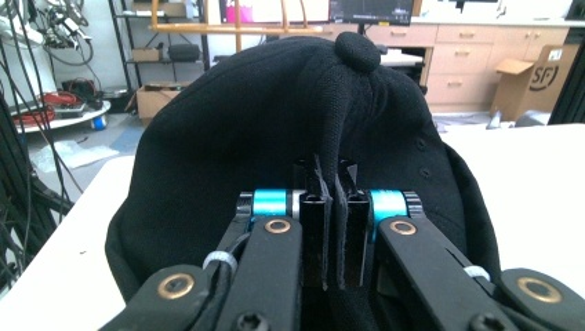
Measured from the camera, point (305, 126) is 0.11 m away.
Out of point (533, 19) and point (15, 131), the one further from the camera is point (533, 19).
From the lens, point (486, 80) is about 2.88 m away.
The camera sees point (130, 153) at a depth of 2.02 m.
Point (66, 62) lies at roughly 2.69 m from the camera.
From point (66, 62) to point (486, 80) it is 3.92 m.
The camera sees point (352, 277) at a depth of 0.09 m.
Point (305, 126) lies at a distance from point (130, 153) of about 2.20 m.
